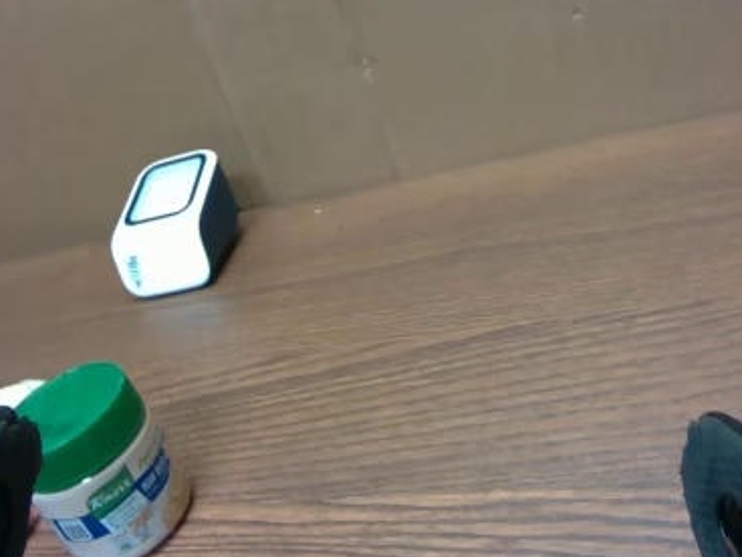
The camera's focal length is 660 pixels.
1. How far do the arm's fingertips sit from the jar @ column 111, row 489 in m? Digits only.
0.265
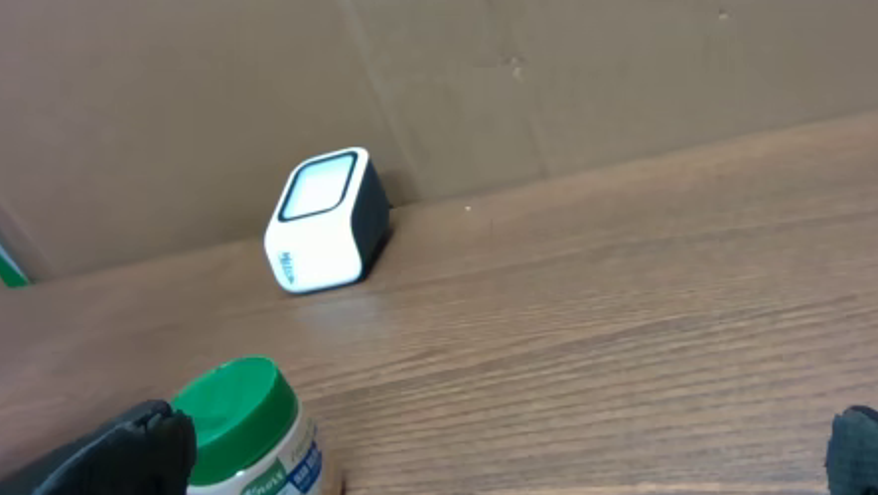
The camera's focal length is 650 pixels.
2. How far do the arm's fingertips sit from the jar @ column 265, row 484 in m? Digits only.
0.265
